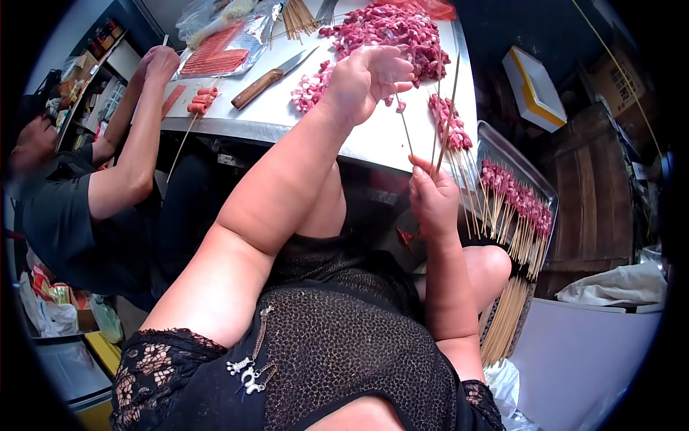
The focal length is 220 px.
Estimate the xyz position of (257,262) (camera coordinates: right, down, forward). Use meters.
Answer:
(-0.099, 0.064, 0.241)

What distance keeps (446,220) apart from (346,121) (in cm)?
18.9

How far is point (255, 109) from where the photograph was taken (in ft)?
1.257

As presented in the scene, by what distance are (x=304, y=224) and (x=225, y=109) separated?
1.019ft

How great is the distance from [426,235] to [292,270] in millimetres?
215

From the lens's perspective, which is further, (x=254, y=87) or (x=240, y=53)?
(x=240, y=53)

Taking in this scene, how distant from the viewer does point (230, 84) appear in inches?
15.76

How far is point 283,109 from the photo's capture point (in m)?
0.381

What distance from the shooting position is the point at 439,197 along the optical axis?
281mm

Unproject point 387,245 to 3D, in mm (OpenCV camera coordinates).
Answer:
(177, 143, 824)

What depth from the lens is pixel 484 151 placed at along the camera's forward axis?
61.8cm

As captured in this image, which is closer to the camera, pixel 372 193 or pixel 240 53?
pixel 240 53

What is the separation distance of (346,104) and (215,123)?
313 millimetres

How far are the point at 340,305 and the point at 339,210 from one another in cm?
16.3

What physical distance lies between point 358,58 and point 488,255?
406 millimetres

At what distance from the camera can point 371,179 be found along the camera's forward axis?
774 mm

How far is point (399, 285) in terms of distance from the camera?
0.435 metres

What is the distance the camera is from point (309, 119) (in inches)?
9.48

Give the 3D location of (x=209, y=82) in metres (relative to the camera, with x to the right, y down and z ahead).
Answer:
(-0.322, -0.307, 0.402)

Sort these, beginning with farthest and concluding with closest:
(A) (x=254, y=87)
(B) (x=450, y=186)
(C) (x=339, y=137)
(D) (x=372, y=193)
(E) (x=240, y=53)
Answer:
(D) (x=372, y=193) → (E) (x=240, y=53) → (A) (x=254, y=87) → (B) (x=450, y=186) → (C) (x=339, y=137)

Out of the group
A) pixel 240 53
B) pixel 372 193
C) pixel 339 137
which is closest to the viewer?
pixel 339 137

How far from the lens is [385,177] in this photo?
2.585ft

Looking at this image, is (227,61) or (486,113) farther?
(486,113)
